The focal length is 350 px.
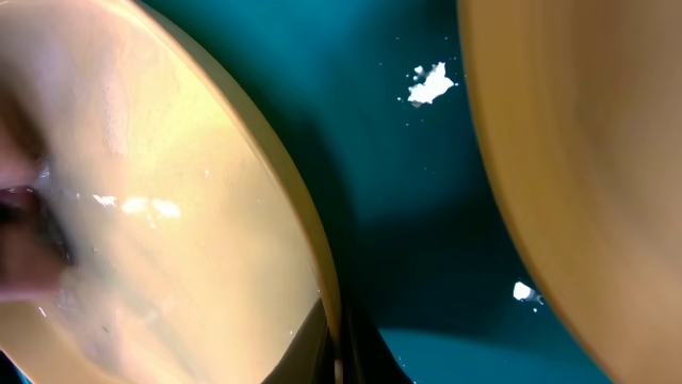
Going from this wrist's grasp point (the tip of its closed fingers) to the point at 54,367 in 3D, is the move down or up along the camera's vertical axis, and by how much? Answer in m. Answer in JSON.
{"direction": "down", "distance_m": 0.043}

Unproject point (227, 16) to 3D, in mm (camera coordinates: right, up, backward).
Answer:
(-26, 41, -81)

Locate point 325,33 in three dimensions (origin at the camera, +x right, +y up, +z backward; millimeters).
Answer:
(-3, 33, -73)

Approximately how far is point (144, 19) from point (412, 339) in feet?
0.350

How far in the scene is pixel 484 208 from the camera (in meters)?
0.075

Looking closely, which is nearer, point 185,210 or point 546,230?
point 546,230

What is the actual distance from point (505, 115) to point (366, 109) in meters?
0.028

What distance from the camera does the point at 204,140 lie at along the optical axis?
0.288 ft

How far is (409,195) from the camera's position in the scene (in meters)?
0.079

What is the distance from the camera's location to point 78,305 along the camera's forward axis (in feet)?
0.486

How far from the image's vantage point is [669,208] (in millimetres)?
61

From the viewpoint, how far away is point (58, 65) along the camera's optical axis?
10.0 cm

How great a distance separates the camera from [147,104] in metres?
0.091

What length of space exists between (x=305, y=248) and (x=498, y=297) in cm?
4.7

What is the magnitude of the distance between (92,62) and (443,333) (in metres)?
0.119

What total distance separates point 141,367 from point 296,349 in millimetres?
119

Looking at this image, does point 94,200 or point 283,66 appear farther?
point 94,200

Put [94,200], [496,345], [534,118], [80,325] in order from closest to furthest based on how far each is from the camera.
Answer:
[534,118], [496,345], [94,200], [80,325]

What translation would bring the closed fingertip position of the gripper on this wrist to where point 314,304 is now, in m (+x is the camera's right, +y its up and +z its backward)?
(-0.006, 0.006, 0.006)

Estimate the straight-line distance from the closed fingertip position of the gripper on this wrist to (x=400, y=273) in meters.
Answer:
0.022

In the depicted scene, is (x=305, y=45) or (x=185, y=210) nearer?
(x=305, y=45)

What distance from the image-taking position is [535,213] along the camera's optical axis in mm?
70

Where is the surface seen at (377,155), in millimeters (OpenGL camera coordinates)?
(9, 8, -78)

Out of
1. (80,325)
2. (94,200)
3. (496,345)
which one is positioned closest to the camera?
(496,345)

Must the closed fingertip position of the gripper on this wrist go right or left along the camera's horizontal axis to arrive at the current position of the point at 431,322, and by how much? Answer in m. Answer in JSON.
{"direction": "right", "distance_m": 0.024}

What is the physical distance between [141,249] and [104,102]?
0.161 ft

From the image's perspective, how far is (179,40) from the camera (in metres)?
0.080
